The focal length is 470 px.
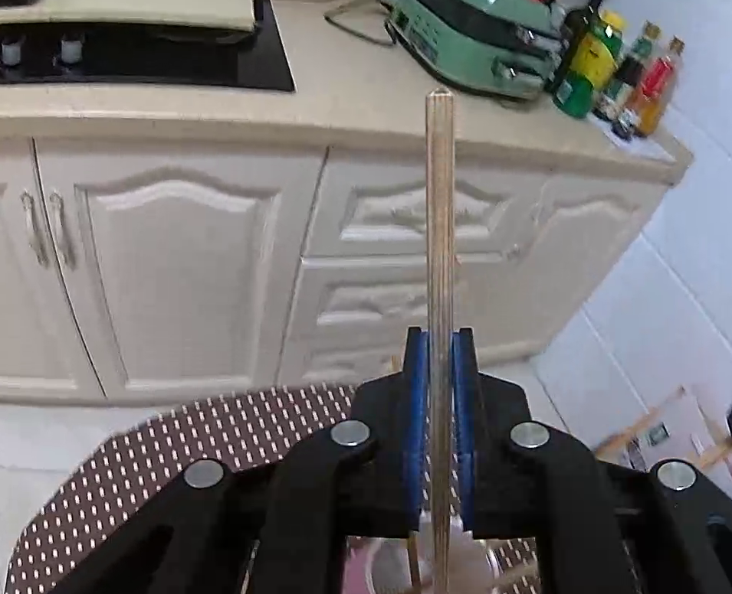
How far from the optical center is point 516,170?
0.72 meters

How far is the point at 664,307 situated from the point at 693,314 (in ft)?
0.27

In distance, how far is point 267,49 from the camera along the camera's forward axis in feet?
2.15

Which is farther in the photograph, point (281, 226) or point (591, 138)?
point (591, 138)

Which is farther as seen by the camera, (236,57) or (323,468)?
(236,57)

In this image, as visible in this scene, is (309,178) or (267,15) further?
(267,15)

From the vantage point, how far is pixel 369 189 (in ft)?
2.22

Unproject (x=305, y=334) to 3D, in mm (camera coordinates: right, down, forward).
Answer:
(-120, 76, 929)

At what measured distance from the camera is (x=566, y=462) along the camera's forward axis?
0.230ft

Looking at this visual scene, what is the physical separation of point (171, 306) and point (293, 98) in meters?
0.40

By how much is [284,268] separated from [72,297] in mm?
370

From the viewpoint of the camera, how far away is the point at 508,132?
0.70m

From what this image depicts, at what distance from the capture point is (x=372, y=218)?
2.384 ft

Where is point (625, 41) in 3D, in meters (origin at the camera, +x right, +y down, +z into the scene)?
(0.644, -0.637, 0.935)

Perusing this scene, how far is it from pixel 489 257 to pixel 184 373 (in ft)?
2.18

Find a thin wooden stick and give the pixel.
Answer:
(439,243)

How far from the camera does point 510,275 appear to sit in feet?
3.19

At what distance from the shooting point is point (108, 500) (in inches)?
11.84
